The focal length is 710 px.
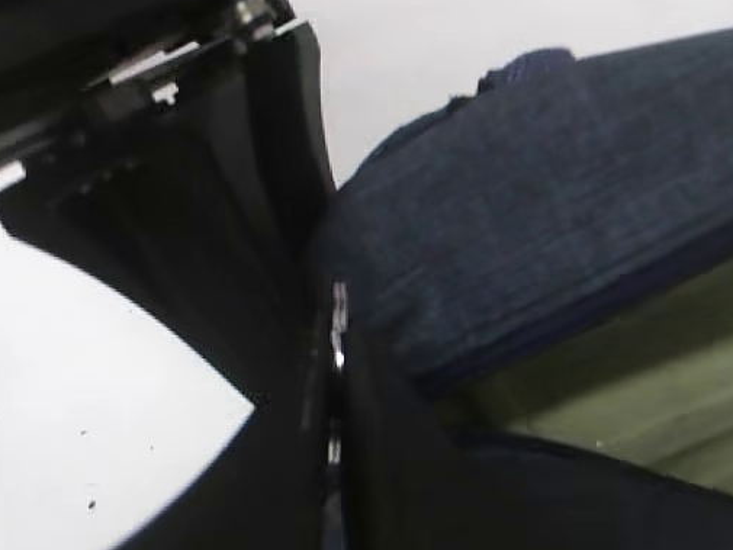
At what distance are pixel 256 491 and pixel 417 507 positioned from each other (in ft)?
0.054

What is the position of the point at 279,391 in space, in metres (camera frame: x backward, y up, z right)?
(-0.096, -0.015, -0.012)

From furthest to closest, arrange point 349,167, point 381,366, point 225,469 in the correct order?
point 349,167, point 381,366, point 225,469

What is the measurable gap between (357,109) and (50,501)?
0.258 meters

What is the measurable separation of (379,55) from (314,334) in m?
0.361

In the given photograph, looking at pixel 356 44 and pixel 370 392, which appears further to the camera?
pixel 356 44

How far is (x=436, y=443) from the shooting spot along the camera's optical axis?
0.276 feet

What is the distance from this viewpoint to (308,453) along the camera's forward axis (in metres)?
0.082

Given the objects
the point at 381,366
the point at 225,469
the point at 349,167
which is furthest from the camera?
the point at 349,167

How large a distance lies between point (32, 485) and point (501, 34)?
1.195 feet

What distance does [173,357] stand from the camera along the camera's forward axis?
336mm

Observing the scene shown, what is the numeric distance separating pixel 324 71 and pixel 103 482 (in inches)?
10.36

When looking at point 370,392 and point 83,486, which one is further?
point 83,486

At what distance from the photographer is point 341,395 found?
10.2 centimetres

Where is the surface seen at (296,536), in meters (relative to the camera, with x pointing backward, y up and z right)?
(-0.066, -0.023, -0.006)

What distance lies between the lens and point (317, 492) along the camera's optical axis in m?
0.076

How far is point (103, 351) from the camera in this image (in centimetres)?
33.7

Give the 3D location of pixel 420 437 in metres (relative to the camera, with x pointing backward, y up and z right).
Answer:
(-0.085, -0.019, 0.006)

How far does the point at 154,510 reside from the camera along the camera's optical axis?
30.2cm

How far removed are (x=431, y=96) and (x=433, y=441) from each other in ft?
1.197

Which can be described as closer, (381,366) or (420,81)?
(381,366)

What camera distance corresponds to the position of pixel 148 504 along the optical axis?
0.995 ft

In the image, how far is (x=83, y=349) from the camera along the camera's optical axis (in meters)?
0.338
